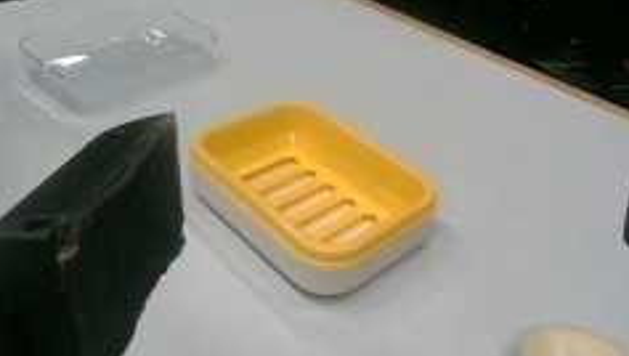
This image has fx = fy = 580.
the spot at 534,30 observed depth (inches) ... 78.9
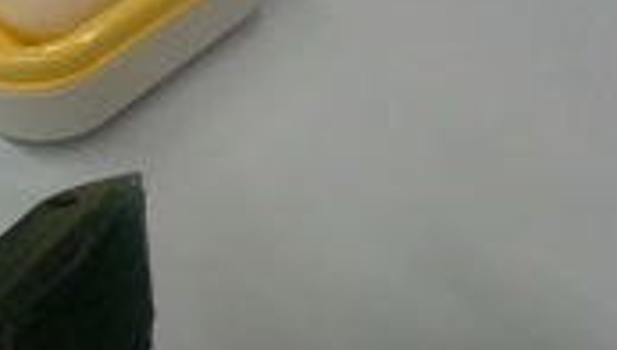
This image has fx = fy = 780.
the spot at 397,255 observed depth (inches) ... 7.9
